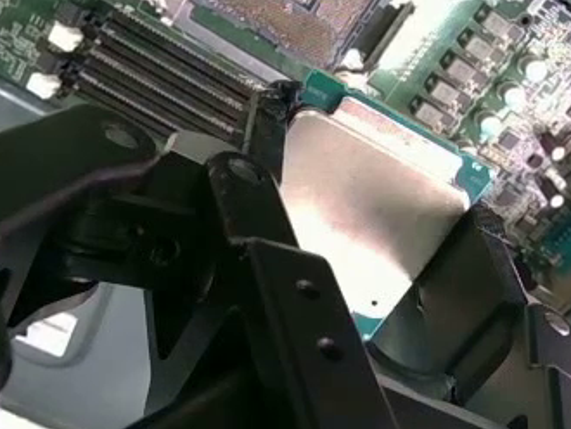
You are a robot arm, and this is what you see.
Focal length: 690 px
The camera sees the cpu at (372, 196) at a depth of 147 mm.
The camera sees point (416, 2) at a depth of 246 mm.
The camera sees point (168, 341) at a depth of 108 mm.
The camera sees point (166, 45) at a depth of 256 mm.
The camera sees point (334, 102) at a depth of 140 mm.
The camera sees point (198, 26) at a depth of 253 mm.
